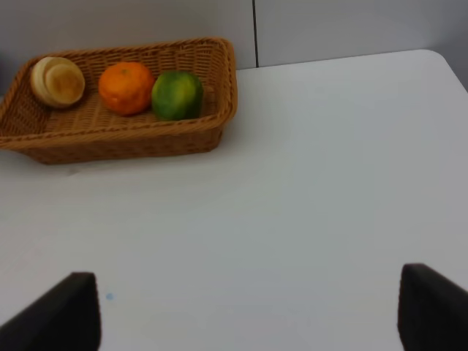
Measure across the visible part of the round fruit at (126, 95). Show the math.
Actual span: about 6.9 cm
Endpoints: (126, 62), (126, 115)
Span in the image = 115 - 62 = 53 px
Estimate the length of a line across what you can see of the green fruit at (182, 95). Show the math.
Actual span: about 6.3 cm
Endpoints: (152, 95), (202, 95)
Span in the image = 202 - 152 = 50 px
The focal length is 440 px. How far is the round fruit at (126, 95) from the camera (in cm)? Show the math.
Distance = focal length * actual span / span in the image = 440 * 6.9 / 53 = 57.3 cm
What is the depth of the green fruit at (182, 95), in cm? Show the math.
Distance = focal length * actual span / span in the image = 440 * 6.3 / 50 = 55.4 cm
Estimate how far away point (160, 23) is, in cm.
61.4
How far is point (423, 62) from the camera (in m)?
0.656
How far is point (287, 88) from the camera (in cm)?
64.2
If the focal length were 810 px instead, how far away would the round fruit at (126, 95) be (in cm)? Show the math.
Distance = focal length * actual span / span in the image = 810 * 6.9 / 53 = 105.5 cm
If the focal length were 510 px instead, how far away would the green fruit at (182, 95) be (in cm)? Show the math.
Distance = focal length * actual span / span in the image = 510 * 6.3 / 50 = 64.3 cm
